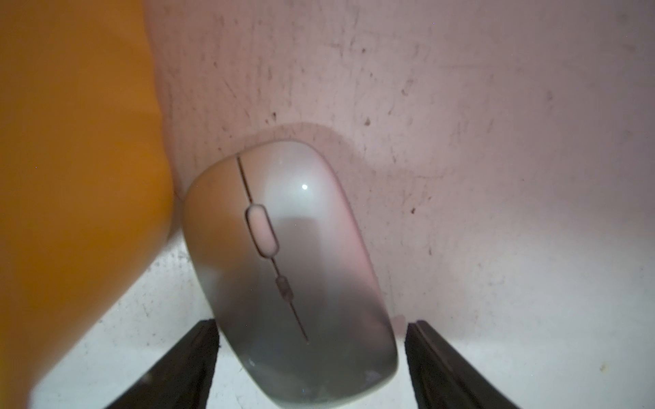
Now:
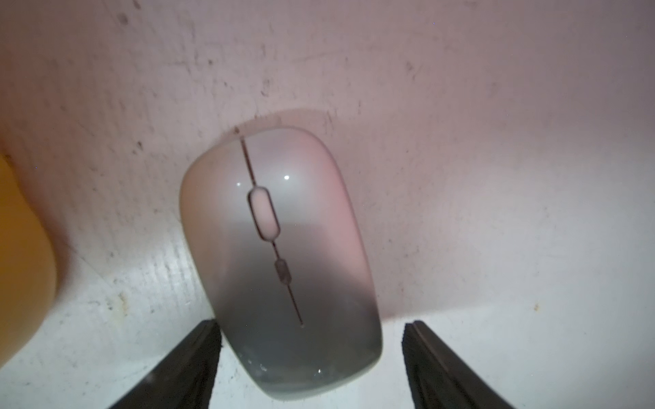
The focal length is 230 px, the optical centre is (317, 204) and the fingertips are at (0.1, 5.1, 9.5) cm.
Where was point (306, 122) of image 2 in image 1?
[435, 129]
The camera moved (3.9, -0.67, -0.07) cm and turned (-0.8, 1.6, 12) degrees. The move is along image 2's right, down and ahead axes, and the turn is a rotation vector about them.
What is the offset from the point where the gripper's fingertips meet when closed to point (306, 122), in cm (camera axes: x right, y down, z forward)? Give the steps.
In image 1: (435, 129)
Lens distortion: small
Without the rotation = (435, 129) rotated by (0.8, -1.6, -12) degrees = (409, 104)
Shift in x = 409 - 306 = 103 px
Pixels from centre = 409 - 317 = 92 px
Depth = (focal length · move right - pixels from centre · move ahead) / shift = (230 · 3.9 - 92 · (-0.07)) / 103 = (897 - (-6.44)) / 103 = 903.44 / 103 = 8.8 cm
Right of the camera ≈ -0.4 cm
Down from the camera ≈ -2.9 cm
From the fingertips = (right, down, depth) - fingertips = (-0.4, -2.9, 8.8) - (0.1, 5.1, 9.5) = (-0.5, -8.0, -0.7) cm
Between the fingers? no
